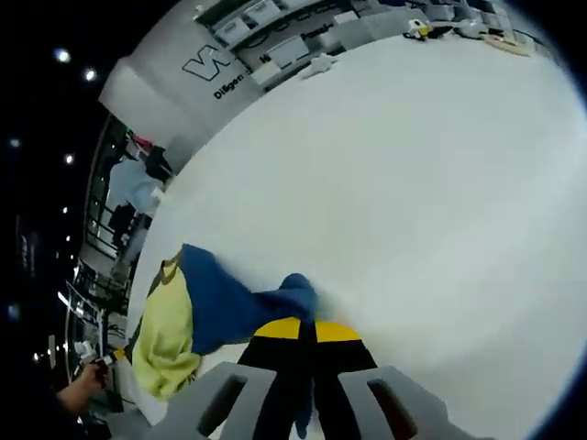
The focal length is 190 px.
Prompt: How far does the camera sit from the spot at (282, 70)? Round it.
Response: 135 centimetres

Prompt: Would you say the spot at (348, 110) or the spot at (442, 347) is farther from the camera?
Response: the spot at (348, 110)

Prompt: depth check: the spot at (316, 63) vs the spot at (355, 305), which is farther
Response: the spot at (316, 63)

Prompt: what is distance of the spot at (263, 206) to the camera
Round it.
Response: 25 centimetres

Prompt: depth from camera for the spot at (320, 152)
Round it.
Response: 25 centimetres

